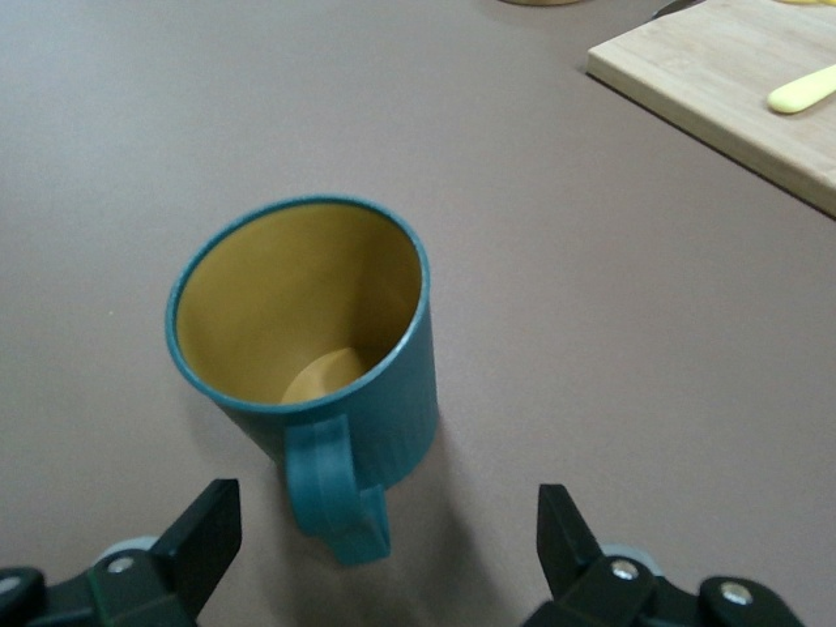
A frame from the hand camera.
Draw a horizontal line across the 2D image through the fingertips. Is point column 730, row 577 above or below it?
Below.
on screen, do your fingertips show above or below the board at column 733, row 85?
Below.
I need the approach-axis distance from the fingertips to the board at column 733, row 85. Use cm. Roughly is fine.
18 cm.
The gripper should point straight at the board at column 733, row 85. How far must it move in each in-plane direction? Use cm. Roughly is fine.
21 cm to the right, then 20 cm up.
